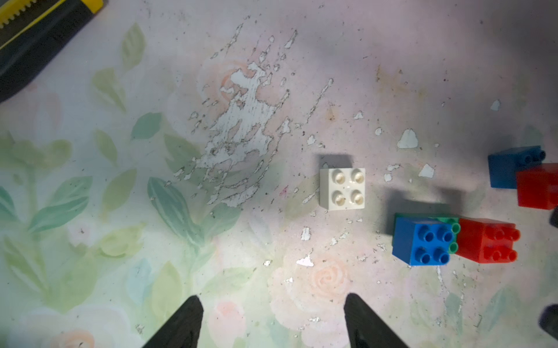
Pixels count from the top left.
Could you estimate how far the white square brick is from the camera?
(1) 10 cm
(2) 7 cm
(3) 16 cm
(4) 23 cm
3

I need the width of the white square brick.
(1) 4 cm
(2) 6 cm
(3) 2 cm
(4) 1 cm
1

